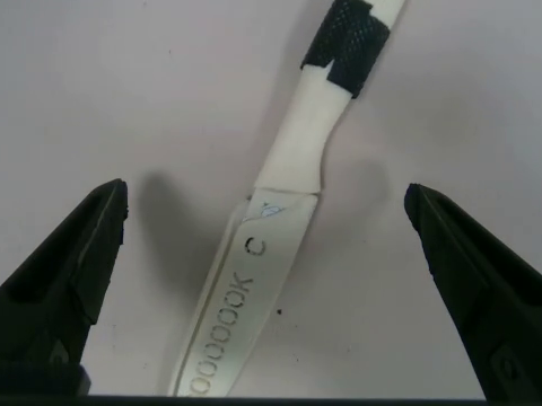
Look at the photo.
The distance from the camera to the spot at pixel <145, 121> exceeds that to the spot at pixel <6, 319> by 2.9in.
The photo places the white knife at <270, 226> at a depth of 5.5in.
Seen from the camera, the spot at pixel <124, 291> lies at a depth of 5.5in.
